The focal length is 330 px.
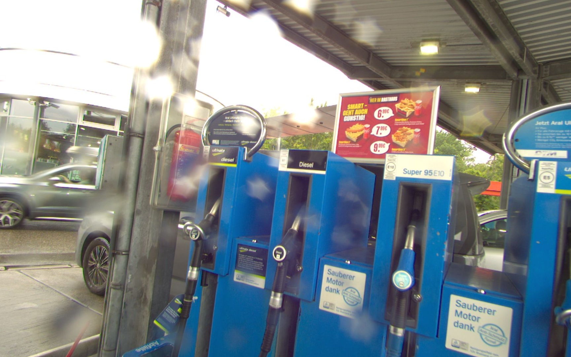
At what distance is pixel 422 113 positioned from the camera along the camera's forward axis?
4.02 feet

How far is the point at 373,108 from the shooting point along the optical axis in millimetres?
1456

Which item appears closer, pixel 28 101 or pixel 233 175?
pixel 233 175

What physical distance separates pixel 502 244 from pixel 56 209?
27.3 feet

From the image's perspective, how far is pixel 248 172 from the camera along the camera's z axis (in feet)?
4.50

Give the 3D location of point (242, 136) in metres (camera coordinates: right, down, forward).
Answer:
(-0.20, -0.18, 1.48)

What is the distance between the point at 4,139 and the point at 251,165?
16269 millimetres

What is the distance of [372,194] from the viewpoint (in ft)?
5.04

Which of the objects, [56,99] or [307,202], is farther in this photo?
[56,99]

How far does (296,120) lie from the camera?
1391 centimetres

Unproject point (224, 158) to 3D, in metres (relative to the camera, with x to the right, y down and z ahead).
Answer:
(-0.26, -0.08, 1.39)

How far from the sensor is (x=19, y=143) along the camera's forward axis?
1799 centimetres

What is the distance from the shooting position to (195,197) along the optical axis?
184 cm

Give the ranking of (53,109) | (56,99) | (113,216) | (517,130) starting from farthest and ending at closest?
(53,109) → (56,99) → (517,130) → (113,216)

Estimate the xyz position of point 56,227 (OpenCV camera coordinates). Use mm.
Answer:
(-5435, 1108, 7607)

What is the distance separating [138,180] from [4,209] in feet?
22.2

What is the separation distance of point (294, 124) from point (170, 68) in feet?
41.2

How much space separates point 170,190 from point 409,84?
1.26 m

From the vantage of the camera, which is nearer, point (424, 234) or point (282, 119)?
point (424, 234)

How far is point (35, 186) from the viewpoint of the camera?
22.6 feet

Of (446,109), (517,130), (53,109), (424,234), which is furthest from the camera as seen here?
(53,109)

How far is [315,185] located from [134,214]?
2.95m

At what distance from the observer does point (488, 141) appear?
46.2ft
